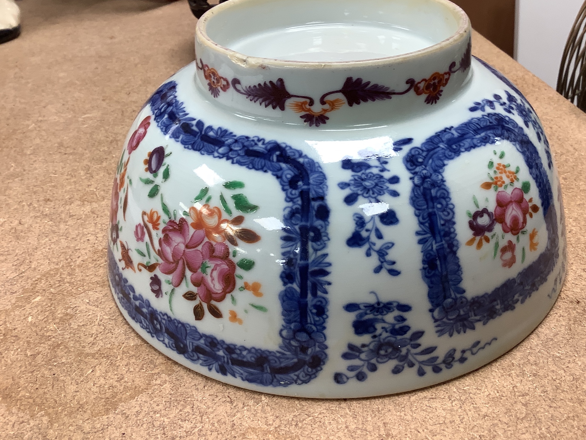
the porcelain punch bowl @ (334,198) depth value (inches) = 19.4
point (560,357) depth (inches) = 22.0
point (433,160) camera depth (inches) = 19.9
camera-to-point (175,262) distance (inches) = 20.4
camera-to-point (175,252) distance (inches) = 20.4
the porcelain punch bowl @ (334,198) distance from point (175,252) (inches) = 3.9
measured distance point (560,357) to point (433,160) (inches) = 6.1
